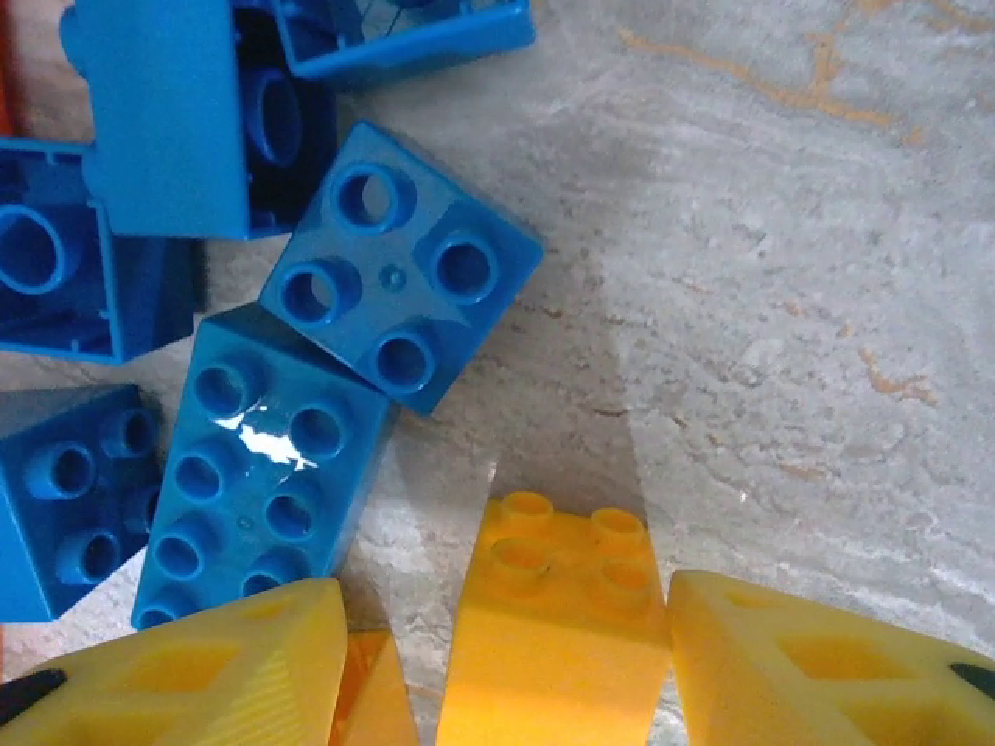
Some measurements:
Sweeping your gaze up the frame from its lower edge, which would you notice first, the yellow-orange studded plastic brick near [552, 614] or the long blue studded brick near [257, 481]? The yellow-orange studded plastic brick.
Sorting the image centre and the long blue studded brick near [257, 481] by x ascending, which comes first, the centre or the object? The object.
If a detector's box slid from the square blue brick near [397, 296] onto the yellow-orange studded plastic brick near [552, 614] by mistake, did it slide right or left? Right.
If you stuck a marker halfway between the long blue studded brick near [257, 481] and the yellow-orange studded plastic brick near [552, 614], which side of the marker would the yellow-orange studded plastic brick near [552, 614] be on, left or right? Right.
